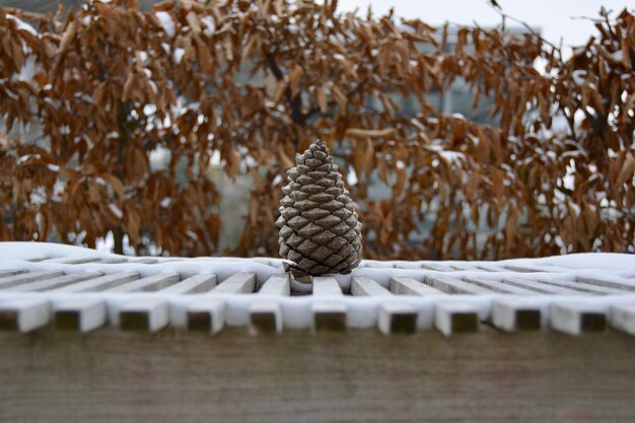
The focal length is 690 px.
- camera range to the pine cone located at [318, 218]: 66 centimetres
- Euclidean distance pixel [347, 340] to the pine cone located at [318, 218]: 19 centimetres
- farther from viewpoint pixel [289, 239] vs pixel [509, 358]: pixel [289, 239]
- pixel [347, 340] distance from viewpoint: 50 centimetres
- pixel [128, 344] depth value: 50 centimetres
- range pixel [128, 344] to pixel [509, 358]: 27 centimetres
